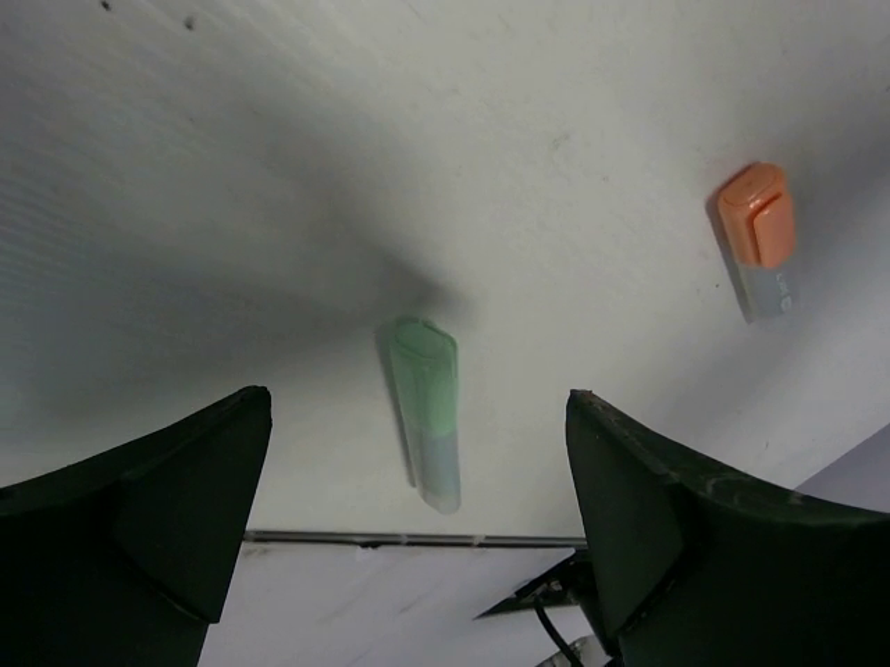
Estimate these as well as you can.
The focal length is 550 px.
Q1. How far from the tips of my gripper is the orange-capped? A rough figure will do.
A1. approx. 14 cm

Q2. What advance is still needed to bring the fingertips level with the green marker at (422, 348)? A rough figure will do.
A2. approx. 3 cm

